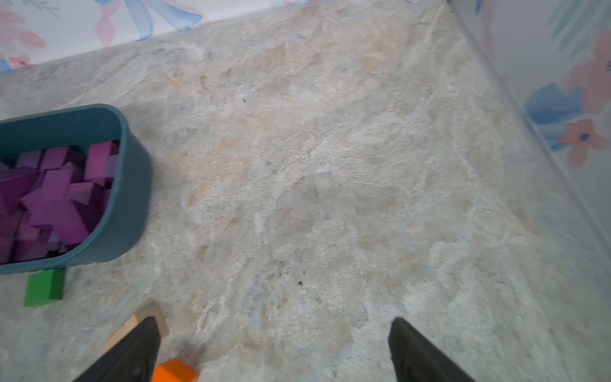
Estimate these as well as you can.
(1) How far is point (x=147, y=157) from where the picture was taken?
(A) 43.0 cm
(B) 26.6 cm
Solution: B
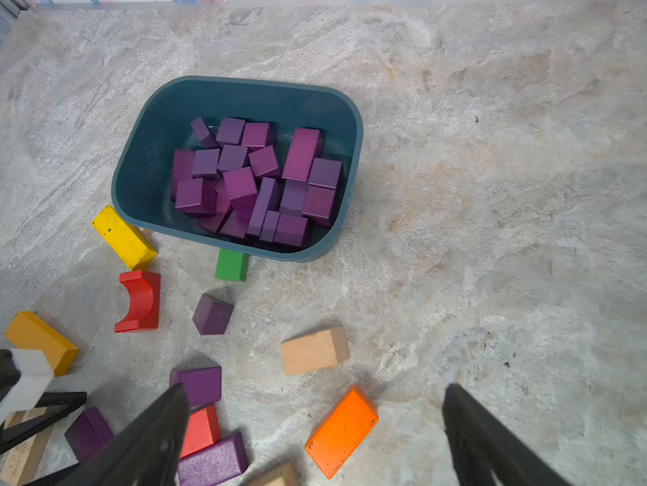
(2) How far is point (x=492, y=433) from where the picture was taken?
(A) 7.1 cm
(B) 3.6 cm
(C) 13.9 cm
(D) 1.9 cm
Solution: A
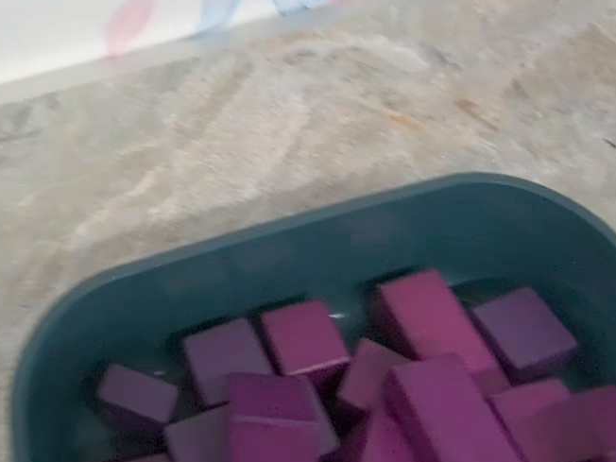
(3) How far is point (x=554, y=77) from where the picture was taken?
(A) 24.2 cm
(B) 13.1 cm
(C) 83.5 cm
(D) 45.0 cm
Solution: D
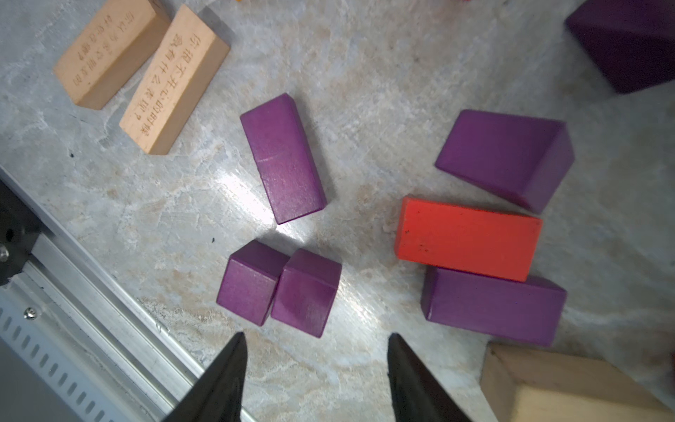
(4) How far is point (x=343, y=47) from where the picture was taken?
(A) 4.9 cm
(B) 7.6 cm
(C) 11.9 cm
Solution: C
